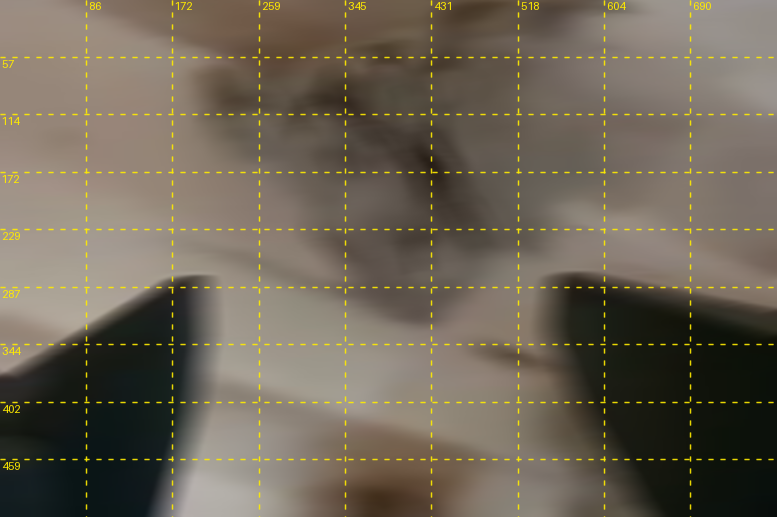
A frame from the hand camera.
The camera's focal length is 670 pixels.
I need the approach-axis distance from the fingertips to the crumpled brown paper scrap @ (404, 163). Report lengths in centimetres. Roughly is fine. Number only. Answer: 5
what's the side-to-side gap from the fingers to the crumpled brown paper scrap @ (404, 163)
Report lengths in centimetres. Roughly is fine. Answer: 1 right
